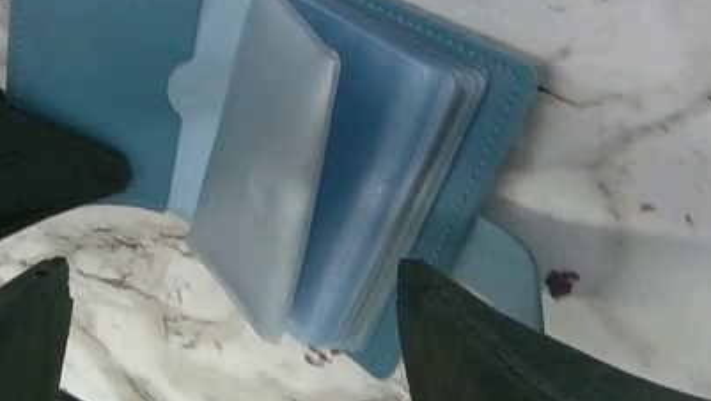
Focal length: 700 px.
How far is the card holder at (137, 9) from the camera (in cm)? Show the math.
Real span ≈ 16.1 cm
Edge pixels: (11, 33), (514, 245)
Span in pixels = √((514 − 11)² + (245 − 33)²) = 546 px
Depth = focal length × real span ÷ span in pixels = 700 × 16.1 ÷ 546 = 20.6 cm
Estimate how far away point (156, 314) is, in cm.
28.4
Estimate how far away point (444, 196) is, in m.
0.18
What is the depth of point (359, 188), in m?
0.17
